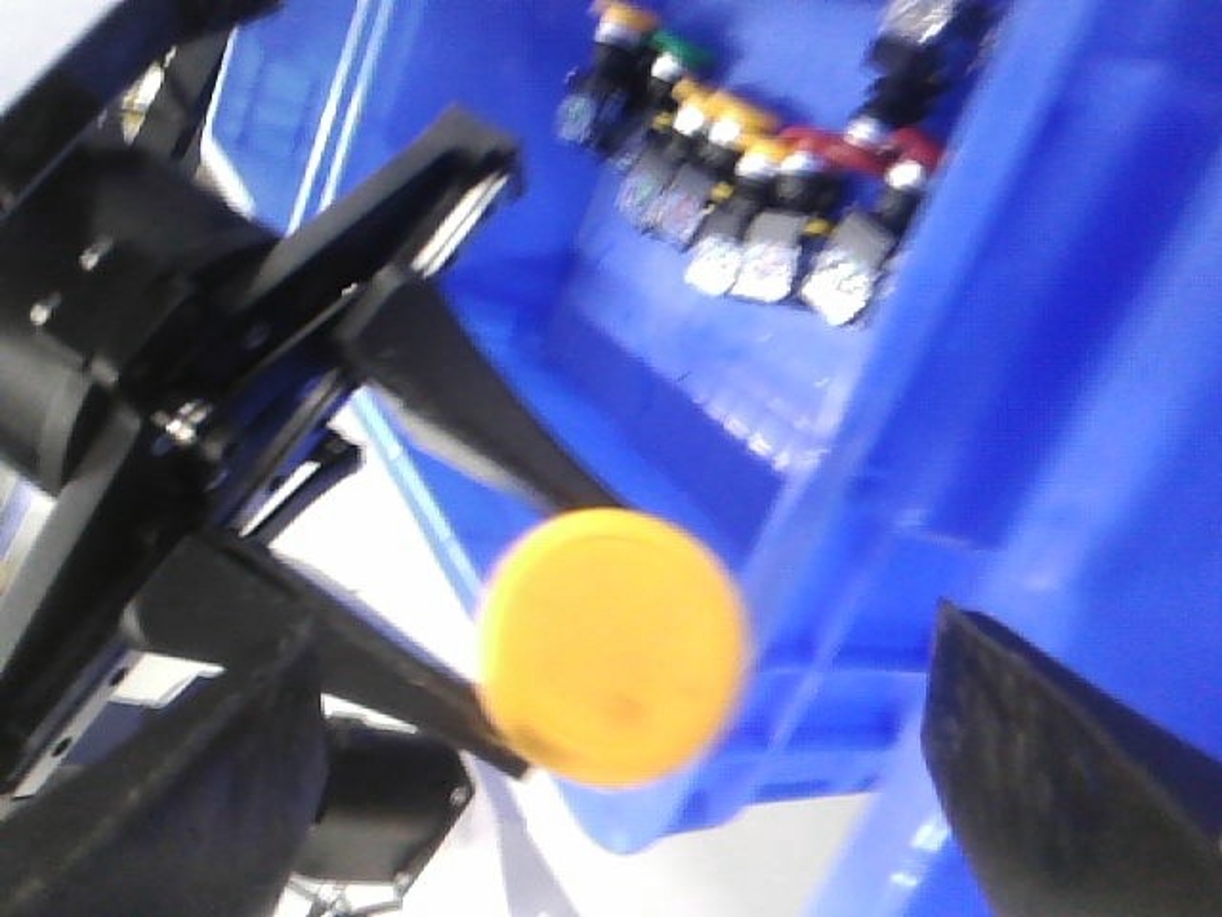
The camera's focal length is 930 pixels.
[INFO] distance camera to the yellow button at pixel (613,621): 11.6 centimetres
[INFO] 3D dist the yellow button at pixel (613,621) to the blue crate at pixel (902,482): 10.4 centimetres
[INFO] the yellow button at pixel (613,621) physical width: 3.4 centimetres
